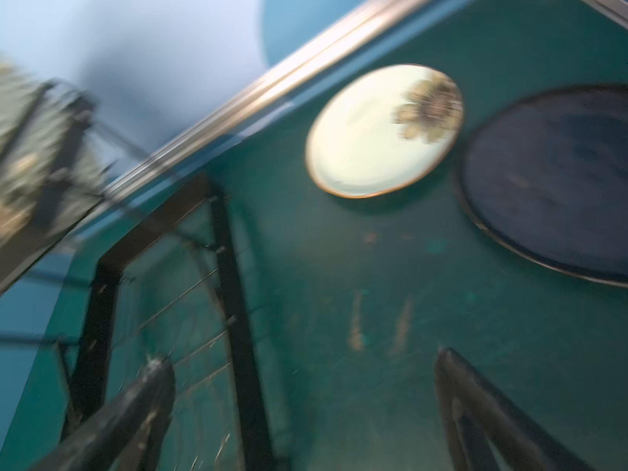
The camera's distance to the dark navy plate @ (571,183) comes out to 24cm.
The camera is separated from point (461,67) by 34cm.
Point (425,240) sits 28cm from the camera.
The vector from the dark navy plate @ (571,183) to point (183,448) has a length of 48cm.
The depth of point (178,124) is 48cm.
Point (596,223) lies at roughly 22cm from the camera.
